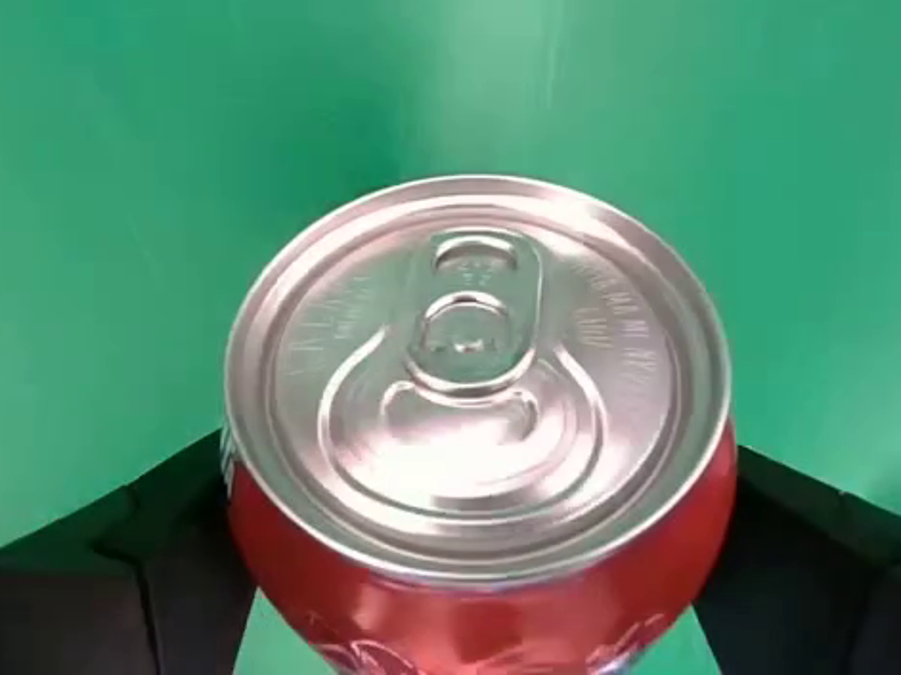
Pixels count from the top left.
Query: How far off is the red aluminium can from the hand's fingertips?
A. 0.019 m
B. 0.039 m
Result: B.
